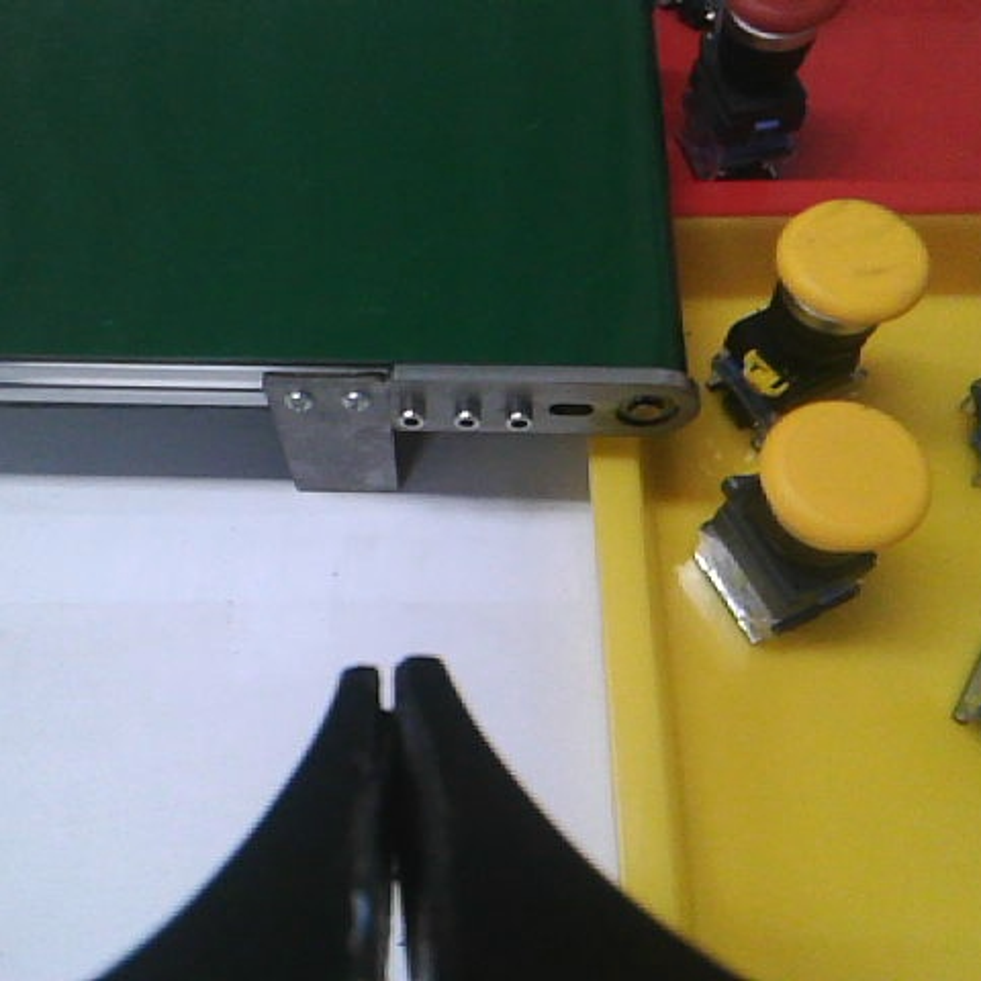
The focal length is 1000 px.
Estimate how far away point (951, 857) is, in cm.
26.8
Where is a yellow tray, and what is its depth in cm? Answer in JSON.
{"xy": [820, 826], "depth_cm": 27.4}
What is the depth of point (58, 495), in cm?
33.2
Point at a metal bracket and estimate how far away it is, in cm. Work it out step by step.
Position in the image: (334, 417)
Opposite edges: (276, 431), (391, 431)
Apparent span = 391 − 276 = 115 px
Physical span ≈ 3.3 cm
Depth = focal length × physical span / apparent span = 1000 × 3.3 / 115 = 28.7 cm
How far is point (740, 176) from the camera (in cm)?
36.0
